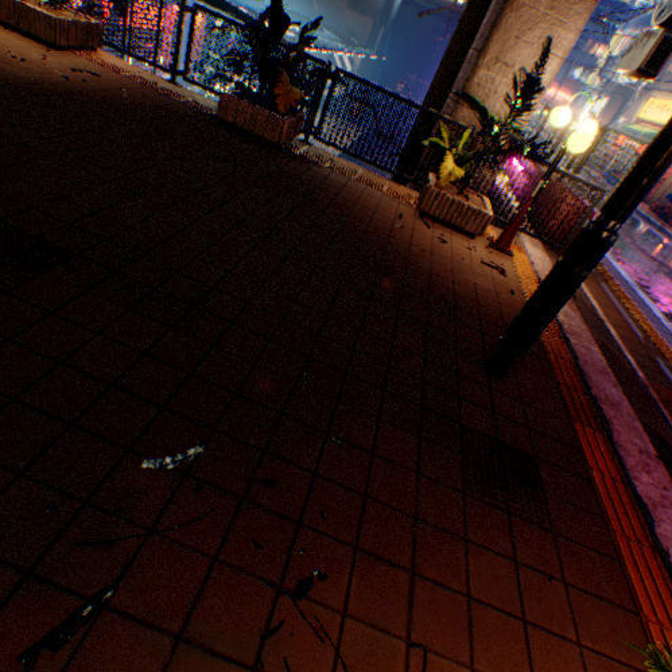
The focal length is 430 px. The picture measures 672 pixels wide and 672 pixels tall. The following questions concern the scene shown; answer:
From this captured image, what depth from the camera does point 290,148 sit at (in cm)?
683

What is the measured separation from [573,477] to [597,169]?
36.0 metres

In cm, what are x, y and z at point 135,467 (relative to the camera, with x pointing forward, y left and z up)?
(195, 90, -59)

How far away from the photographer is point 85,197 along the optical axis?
355 cm

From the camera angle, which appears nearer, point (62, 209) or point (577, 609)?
point (577, 609)

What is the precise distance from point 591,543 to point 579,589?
38cm

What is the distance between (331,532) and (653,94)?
3755cm

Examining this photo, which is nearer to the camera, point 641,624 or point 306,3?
point 641,624

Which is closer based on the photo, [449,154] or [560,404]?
[560,404]

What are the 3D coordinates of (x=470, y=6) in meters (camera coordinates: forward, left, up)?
(7.31, -2.32, 5.69)

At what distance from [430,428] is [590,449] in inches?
56.3

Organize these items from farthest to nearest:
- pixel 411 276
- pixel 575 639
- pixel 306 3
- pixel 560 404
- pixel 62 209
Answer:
pixel 306 3
pixel 411 276
pixel 560 404
pixel 62 209
pixel 575 639

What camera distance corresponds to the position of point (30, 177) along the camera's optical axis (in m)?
3.49

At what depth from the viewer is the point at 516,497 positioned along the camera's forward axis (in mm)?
2668

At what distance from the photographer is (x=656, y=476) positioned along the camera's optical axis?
328 centimetres

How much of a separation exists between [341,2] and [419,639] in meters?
51.0

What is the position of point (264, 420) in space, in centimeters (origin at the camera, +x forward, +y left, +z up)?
(242, 40, -47)

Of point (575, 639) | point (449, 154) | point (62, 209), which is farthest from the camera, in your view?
point (449, 154)

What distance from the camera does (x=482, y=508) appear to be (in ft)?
8.21

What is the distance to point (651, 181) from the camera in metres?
2.69

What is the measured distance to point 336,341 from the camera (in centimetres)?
325

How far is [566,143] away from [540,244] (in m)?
1.80

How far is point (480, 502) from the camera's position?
8.29ft
